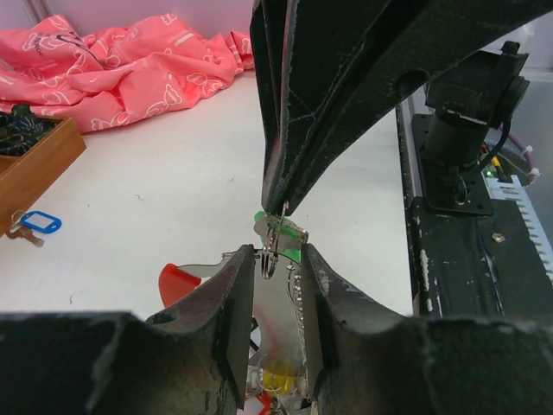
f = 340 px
<question>Pick the farther one: the point at 179,217 or the point at 516,66. Return JSON.</question>
<answer>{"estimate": "point at 179,217"}</answer>
<question>Which one is more in the foreground, the point at 111,300 or the point at 402,62? Return JSON.</question>
<answer>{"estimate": "point at 402,62"}</answer>
<question>how far behind the point at 66,296, depth-wise, is the point at 245,132, in mm? Return JSON.</question>
<answer>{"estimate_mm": 181}</answer>
<question>What's the range from the camera to the point at 162,64, in mm? Return JSON.</question>
<answer>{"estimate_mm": 502}</answer>
<question>What distance is there between the point at 516,66 and the point at 179,217, in mm? Return JSON.</question>
<answer>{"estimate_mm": 362}</answer>
<question>Measure how far the point at 162,64 and the point at 245,132 are from each other. In mm, please. Return JSON.</question>
<answer>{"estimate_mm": 165}</answer>
